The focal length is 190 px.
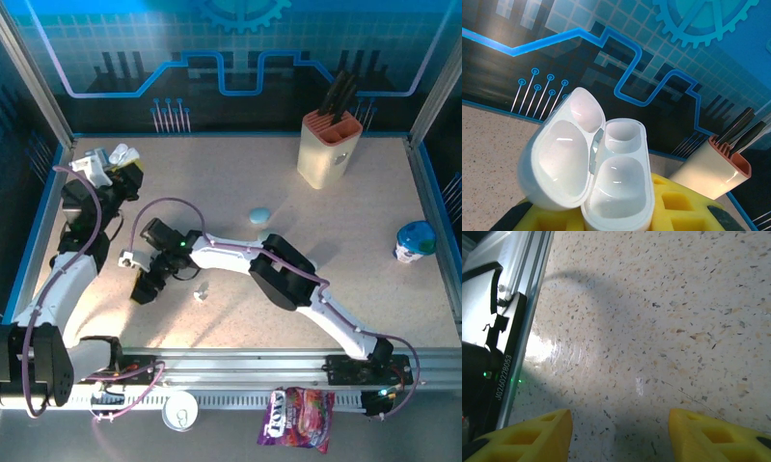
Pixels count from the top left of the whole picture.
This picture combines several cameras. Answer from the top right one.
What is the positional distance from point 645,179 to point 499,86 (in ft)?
1.597

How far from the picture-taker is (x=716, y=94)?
0.634 meters

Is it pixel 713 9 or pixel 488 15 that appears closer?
pixel 488 15

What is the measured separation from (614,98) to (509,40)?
29.1cm

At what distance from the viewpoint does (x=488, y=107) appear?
455mm

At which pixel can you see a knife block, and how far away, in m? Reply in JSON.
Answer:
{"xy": [717, 168], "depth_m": 0.482}

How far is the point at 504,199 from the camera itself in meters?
0.318

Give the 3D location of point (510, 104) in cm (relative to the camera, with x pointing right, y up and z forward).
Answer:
(-27.2, 2.8, 48.0)

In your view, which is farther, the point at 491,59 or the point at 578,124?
the point at 491,59

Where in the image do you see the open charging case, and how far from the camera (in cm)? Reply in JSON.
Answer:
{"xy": [601, 183], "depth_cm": 6.2}

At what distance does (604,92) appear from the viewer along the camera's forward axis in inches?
20.66

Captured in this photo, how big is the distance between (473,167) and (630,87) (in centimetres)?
39.6

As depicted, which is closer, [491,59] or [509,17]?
[509,17]

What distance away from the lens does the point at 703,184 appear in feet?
1.670

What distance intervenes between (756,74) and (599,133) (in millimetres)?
728

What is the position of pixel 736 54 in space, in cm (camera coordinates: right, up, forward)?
(35.5, 18.0, 55.0)

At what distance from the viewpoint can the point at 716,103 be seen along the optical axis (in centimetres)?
66.3

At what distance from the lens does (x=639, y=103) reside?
0.581m

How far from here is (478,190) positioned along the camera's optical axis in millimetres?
308
